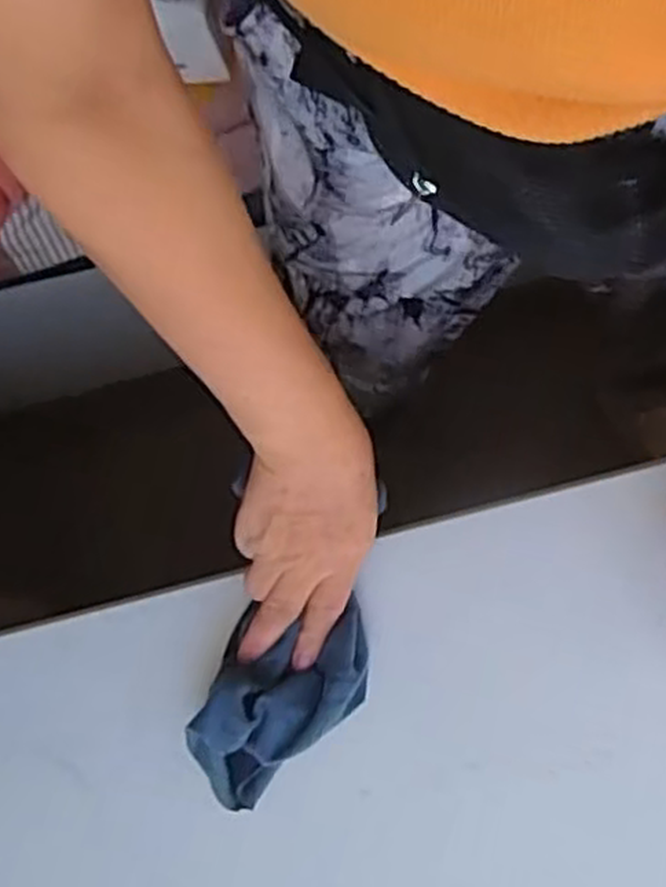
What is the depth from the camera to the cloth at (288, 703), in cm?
51.3
